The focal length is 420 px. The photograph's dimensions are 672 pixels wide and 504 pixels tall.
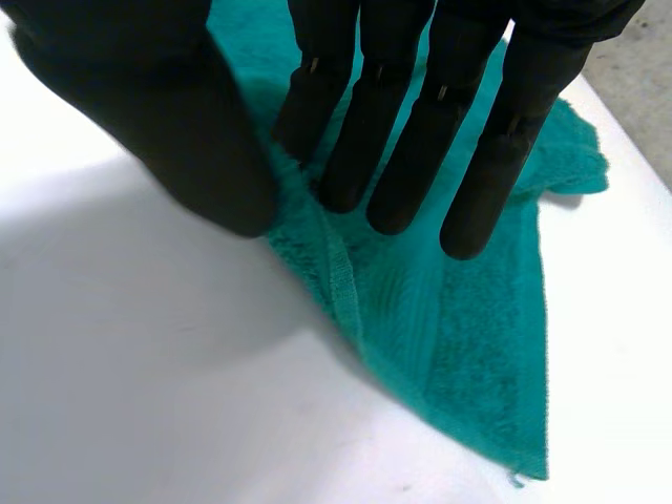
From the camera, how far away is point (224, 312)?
0.134 metres

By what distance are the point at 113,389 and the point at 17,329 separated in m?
0.030

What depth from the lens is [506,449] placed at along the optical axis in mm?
170

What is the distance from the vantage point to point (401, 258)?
0.600 ft

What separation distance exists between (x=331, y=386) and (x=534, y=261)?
160 mm

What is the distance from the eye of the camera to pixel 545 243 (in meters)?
0.270

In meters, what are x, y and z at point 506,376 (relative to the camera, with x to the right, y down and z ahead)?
(0.076, 0.056, 0.180)

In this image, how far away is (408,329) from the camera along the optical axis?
0.160 metres

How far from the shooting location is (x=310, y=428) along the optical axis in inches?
5.16

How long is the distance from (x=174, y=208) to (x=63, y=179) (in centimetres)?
3.4

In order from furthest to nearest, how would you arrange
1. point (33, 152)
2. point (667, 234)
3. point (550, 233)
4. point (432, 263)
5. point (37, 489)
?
1. point (667, 234)
2. point (550, 233)
3. point (432, 263)
4. point (33, 152)
5. point (37, 489)

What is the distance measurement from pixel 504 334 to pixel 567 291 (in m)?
0.088

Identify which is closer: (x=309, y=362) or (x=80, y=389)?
(x=80, y=389)

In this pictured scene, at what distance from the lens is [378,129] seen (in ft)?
0.431

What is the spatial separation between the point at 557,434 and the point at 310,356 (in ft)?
0.441

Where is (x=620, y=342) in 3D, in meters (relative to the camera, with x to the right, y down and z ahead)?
(0.186, 0.061, 0.265)

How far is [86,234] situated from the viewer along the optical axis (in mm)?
125

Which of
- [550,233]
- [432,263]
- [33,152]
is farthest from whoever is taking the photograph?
[550,233]

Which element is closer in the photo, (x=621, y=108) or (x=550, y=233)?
(x=550, y=233)

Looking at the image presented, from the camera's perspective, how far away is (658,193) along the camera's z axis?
19.13 inches

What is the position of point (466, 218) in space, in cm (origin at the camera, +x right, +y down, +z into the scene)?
(3.9, -0.9, 12.0)

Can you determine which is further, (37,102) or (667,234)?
(667,234)

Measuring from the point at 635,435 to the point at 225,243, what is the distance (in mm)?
247
